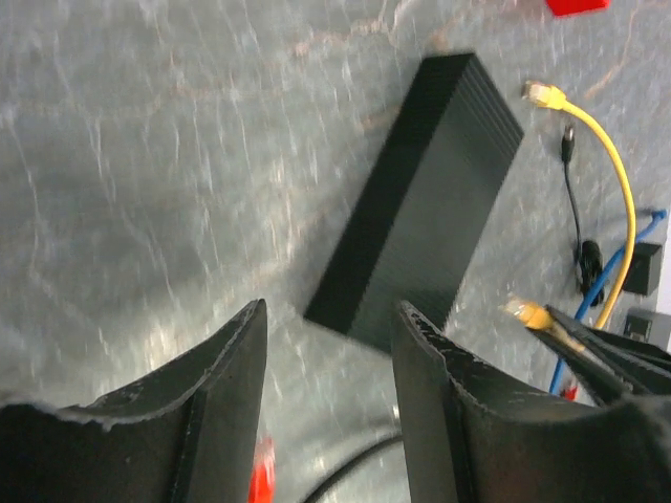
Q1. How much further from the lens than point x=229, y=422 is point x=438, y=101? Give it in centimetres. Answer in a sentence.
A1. It's 11.2 centimeters farther away.

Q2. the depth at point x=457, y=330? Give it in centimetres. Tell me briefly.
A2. Around 28.5 centimeters.

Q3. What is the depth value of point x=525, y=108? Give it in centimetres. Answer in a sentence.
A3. The depth is 29.3 centimeters.

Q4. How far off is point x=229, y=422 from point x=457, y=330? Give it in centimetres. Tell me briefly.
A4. Around 21.8 centimeters, point to point.

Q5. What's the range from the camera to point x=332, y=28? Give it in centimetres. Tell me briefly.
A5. Roughly 18.3 centimeters.

